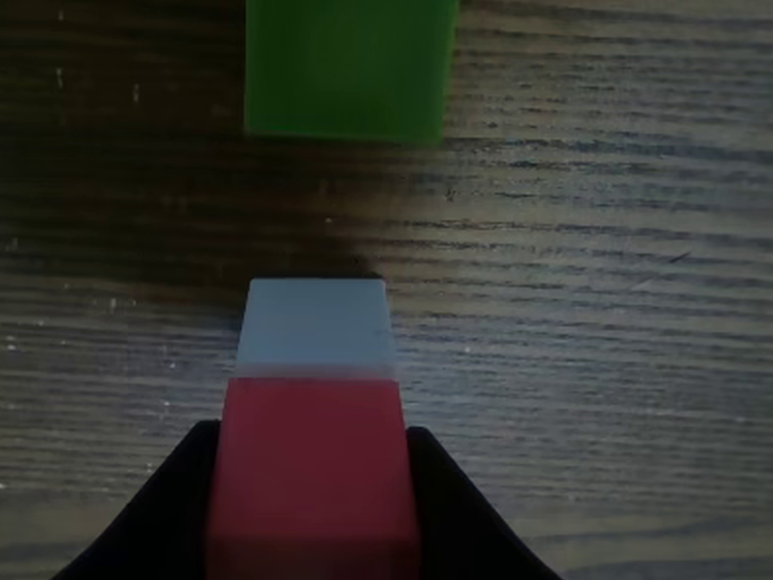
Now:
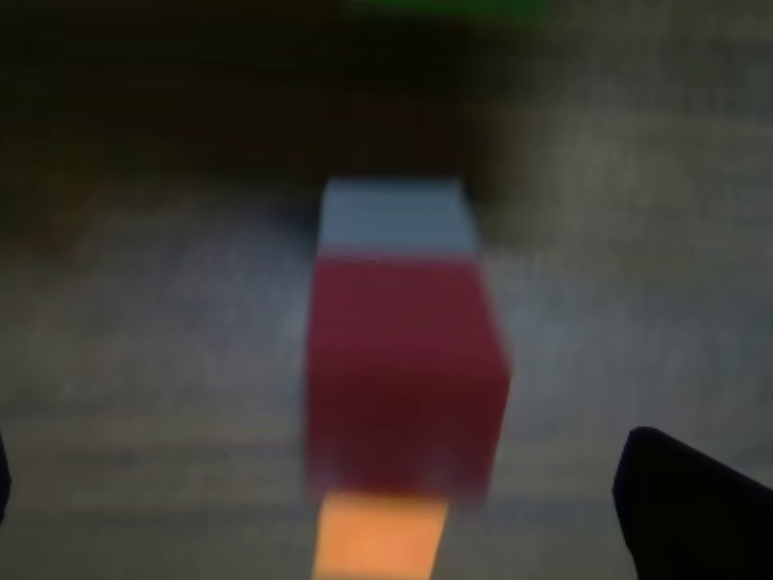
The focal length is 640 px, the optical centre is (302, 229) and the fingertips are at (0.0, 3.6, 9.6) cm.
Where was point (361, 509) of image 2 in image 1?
out of view
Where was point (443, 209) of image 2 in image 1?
[368, 314]
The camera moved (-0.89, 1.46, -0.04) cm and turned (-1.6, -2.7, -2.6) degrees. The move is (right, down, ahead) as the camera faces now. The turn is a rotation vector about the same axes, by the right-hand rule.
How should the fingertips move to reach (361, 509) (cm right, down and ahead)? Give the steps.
Same point in image 1: out of view, so can't triangulate
Depth ≈ 12.5 cm
Right of the camera = (x − centre x) × depth / focal length = (361 − 302) × 12.5 / 640 = 1.2 cm
Down from the camera = (y − centre y) × depth / focal length = (509 − 229) × 12.5 / 640 = 5.5 cm
From the fingertips = (right, down, depth) − fingertips = (1.2, 5.5, 12.5) − (0.0, 3.6, 9.6) = (1.2, 1.9, 2.9) cm
Would closing now pinch that exact spot? no
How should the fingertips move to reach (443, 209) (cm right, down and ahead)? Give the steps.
Same point in image 1: (368, 314)
Lens distortion: small
Corrected for the turn = (368, 314) rotated by (1.6, 2.7, 2.6) degrees = (395, 300)
Parallax in y = 300 − 209 = 91 px
Pixels from centre = 300 − 229 = 71 px
Depth = (focal length × move down − pixels from centre × move ahead) / parallax = (640 × 1.46 − 71 × (-0.04)) / 91 = (934.4 − (-2.84)) / 91 = 937.24 / 91 = 10.3 cm
Right of the camera = (x − centre x) × depth / focal length = (443 − 302) × 10.3 / 640 = 2.3 cm
Down from the camera = (y − centre y) × depth / focal length = (209 − 229) × 10.3 / 640 = -0.3 cm
From the fingertips = (right, down, depth) − fingertips = (2.3, -0.3, 10.3) − (0.0, 3.6, 9.6) = (2.3, -3.9, 0.7) cm
Would closing now pinch that exact spot? no
